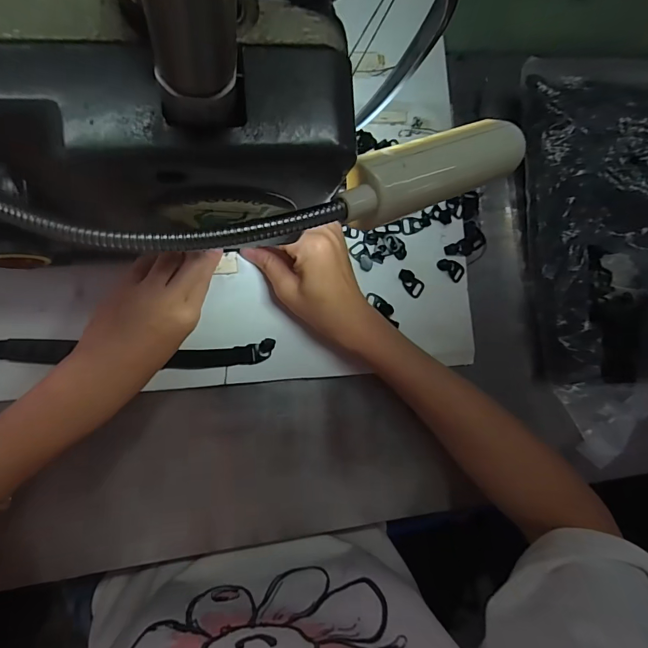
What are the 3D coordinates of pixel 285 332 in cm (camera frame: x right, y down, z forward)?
(-3.3, 0.7, 33.1)

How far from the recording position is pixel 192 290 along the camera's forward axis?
0.278m

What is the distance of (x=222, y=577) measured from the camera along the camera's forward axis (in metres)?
0.362

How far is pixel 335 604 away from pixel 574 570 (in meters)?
0.165

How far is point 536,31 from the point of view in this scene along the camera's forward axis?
16.50 inches

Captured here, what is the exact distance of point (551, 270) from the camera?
37.8cm

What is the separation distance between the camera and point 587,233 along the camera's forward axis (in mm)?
368

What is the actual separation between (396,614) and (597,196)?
1.227 ft

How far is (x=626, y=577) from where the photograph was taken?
28.4 centimetres

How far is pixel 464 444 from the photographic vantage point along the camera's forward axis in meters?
0.325

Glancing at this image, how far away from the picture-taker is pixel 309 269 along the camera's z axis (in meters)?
0.289

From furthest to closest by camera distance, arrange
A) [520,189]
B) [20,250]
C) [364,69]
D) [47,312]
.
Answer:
1. [520,189]
2. [364,69]
3. [47,312]
4. [20,250]

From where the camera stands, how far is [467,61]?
38.5 cm

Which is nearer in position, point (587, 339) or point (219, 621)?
point (219, 621)

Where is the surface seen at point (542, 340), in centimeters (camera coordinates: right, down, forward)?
(19.6, 1.4, 38.9)

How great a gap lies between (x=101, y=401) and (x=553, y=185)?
0.403 m

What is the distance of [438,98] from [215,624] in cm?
46.6

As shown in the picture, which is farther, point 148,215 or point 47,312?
point 47,312

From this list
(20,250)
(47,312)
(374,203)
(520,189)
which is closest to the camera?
(374,203)

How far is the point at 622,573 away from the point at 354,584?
0.181 metres

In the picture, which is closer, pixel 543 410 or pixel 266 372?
pixel 266 372

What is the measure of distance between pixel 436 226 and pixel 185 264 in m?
0.222

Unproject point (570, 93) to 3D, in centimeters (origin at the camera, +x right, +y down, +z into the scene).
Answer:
(21.1, -20.0, 36.5)
